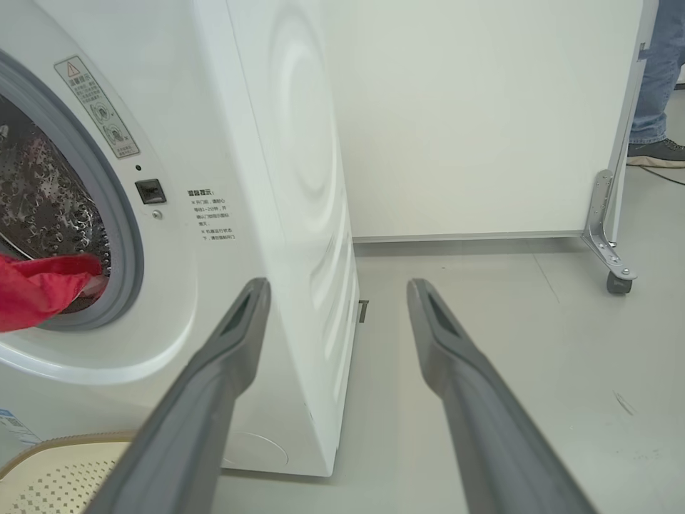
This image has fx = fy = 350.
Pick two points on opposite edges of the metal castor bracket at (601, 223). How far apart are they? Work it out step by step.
Actual size ≈ 25.5 cm
Endpoints: (593, 186), (617, 294)
Apparent size = sqrt((617 - 593)^2 + (294 - 186)^2) = 111 px
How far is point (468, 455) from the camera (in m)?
0.065
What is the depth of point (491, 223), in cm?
88.8
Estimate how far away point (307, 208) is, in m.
0.437
